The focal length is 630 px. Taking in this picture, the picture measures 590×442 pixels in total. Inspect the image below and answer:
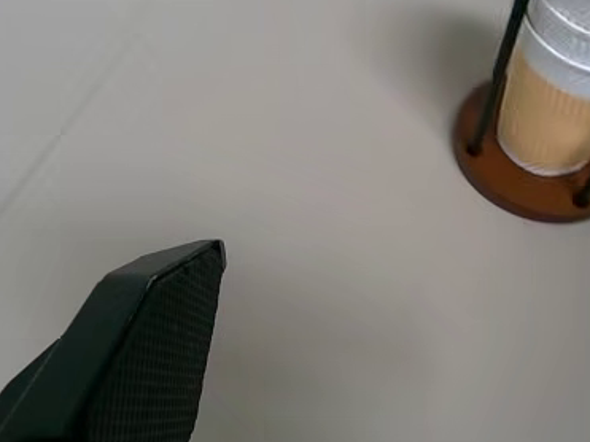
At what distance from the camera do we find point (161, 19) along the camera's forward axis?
42.1 cm

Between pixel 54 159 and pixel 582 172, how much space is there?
0.965 feet

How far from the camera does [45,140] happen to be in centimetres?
37.1

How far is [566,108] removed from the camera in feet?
0.93

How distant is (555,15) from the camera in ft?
0.81

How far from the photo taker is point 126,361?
6.8 centimetres

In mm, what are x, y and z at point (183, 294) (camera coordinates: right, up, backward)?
(-15, -10, -86)

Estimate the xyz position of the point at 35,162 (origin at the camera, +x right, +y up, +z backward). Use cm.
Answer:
(-14.2, 3.2, -36.2)

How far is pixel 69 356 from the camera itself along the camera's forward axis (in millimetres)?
67

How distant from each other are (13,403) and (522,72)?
276 millimetres

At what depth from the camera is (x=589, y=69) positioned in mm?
256

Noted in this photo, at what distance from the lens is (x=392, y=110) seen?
0.37m

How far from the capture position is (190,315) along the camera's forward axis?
89 millimetres

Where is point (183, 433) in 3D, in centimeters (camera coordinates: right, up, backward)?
(-1.5, -2.9, -8.6)
